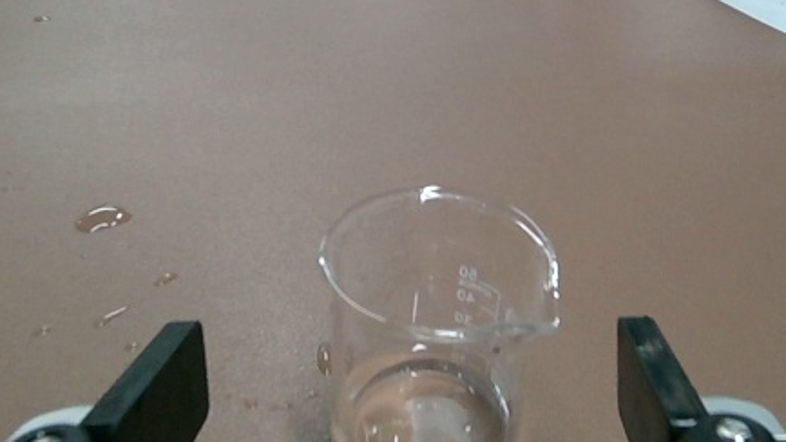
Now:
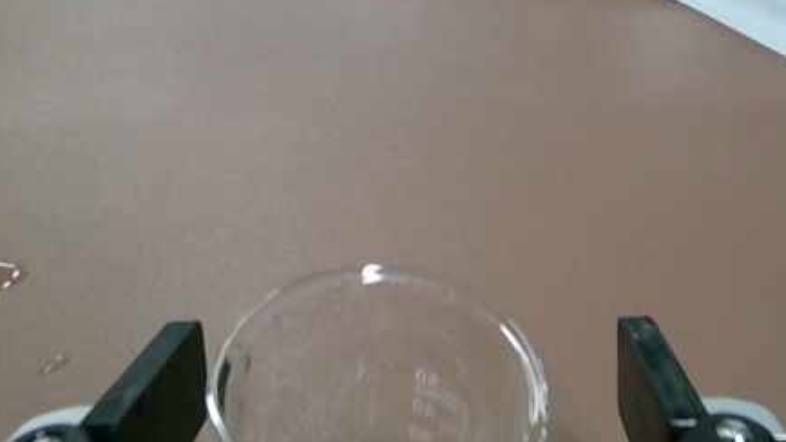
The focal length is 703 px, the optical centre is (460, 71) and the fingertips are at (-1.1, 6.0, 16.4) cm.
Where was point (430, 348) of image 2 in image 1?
[470, 249]
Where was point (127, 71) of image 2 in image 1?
[181, 54]
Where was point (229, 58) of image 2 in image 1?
[267, 41]
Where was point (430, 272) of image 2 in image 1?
[466, 192]
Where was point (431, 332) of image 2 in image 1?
[471, 236]
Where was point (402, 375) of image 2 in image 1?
[448, 274]
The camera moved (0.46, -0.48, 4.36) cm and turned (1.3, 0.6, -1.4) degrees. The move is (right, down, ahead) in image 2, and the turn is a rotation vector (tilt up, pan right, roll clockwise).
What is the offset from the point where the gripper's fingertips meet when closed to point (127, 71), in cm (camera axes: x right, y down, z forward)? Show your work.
Same point in image 1: (181, 54)
Lens distortion: small
Corrected for the turn = (181, 54) rotated by (-1.3, -0.6, 1.4) degrees = (173, 63)
Disparity in x = 173 - 127 = 46 px
Pixels from centre = 173 - 460 = -287 px
Depth = (focal length * move right - pixels from centre * move ahead) / disparity = (703 * 0.46 - (-287) * 4.36) / 46 = (323.38 - (-1251.32)) / 46 = 1574.7 / 46 = 34.2 cm
Right of the camera = (x - centre x) * depth / focal length = (127 - 460) * 34.2 / 703 = -16.2 cm
Down from the camera = (y - centre y) * depth / focal length = (71 - 71) * 34.2 / 703 = 0.0 cm
Offset = (right, down, depth) - fingertips = (-16.2, 0.0, 34.2) - (-1.1, 6.0, 16.4) = (-15.1, -6.0, 17.8) cm
Between the fingers? no
